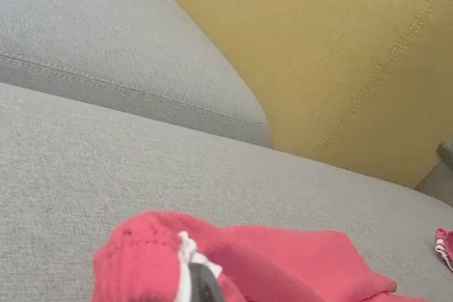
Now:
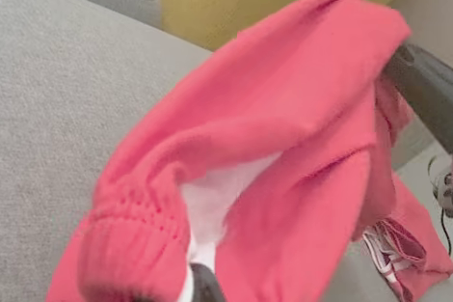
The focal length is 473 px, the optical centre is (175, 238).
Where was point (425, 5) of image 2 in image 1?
out of view
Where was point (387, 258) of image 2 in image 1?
out of view
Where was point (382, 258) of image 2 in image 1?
out of view
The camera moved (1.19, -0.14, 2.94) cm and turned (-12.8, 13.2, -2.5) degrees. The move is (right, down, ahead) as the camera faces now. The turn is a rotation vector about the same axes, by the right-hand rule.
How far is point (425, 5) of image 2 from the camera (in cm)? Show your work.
Same point in image 1: out of view, so can't triangulate
Estimated depth: about 77.2 cm
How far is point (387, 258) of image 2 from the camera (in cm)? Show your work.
Same point in image 1: out of view, so can't triangulate
Estimated depth: about 44.5 cm
